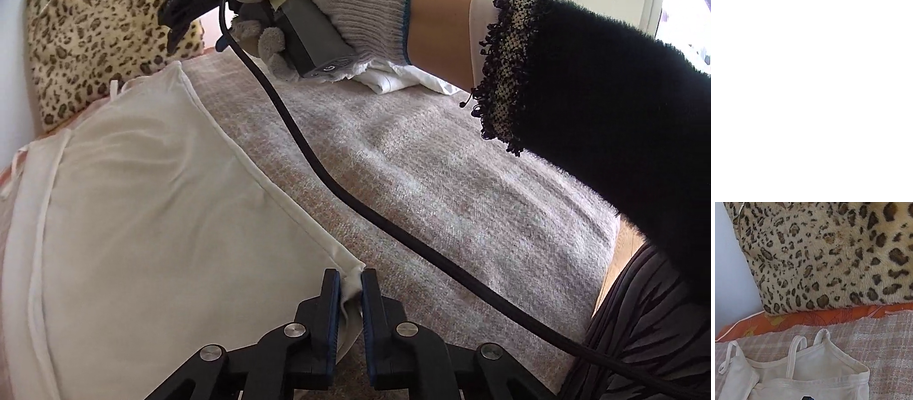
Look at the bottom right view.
Can you tell how far the leopard-print bag at (835, 231) is from the camera, in millimeters? A rough figure will do.
Answer:
About 290 mm.
Depth estimate for the spot at pixel (835, 275), please. Use millimeters. A rough figure will do.
Answer:
About 309 mm.
Tell me how much more distant the spot at pixel (729, 333) is than the spot at pixel (829, 324). Use millimeters. A rough figure will do.
Answer:
About 260 mm.
